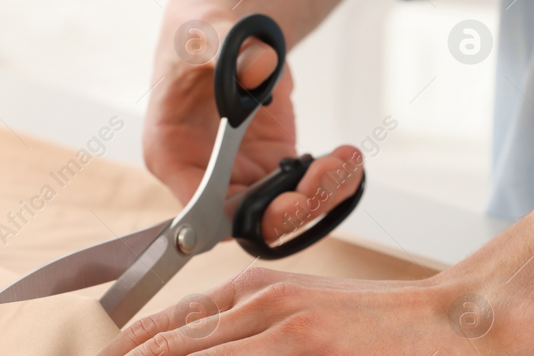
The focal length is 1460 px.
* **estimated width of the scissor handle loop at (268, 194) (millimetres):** 47
